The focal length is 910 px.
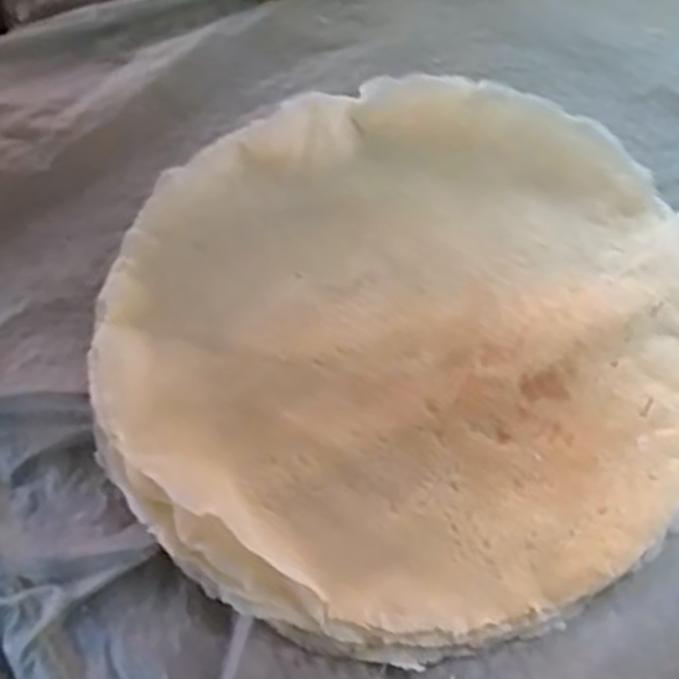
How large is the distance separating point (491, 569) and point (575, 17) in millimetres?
430

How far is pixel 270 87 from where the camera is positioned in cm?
67.2

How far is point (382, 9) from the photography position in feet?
2.306

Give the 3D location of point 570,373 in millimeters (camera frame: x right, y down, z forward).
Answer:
(131, 19, 510)

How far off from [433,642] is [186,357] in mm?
217

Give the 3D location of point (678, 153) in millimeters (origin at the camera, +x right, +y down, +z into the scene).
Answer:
(230, -126, 606)

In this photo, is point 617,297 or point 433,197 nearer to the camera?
point 617,297

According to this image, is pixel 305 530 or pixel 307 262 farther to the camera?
pixel 307 262

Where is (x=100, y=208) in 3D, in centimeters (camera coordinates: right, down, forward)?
(-15.7, -8.6, 62.4)

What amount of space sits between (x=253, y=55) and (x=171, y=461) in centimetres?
32.9

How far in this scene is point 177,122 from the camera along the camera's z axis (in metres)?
0.658

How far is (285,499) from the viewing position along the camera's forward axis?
48.7 cm

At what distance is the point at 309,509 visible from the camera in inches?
19.05

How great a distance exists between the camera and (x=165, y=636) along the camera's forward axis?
467mm

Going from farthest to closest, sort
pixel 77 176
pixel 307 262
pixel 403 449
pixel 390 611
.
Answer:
pixel 77 176
pixel 307 262
pixel 403 449
pixel 390 611

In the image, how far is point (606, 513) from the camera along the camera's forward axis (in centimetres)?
46.2

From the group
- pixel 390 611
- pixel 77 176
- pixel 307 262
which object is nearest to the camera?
pixel 390 611

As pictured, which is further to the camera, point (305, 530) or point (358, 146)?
point (358, 146)

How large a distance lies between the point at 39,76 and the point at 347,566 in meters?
0.445

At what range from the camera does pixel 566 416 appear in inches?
19.59

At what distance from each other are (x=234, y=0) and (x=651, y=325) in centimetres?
40.7

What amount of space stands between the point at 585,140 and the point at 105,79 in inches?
13.62

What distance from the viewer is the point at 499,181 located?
586 mm
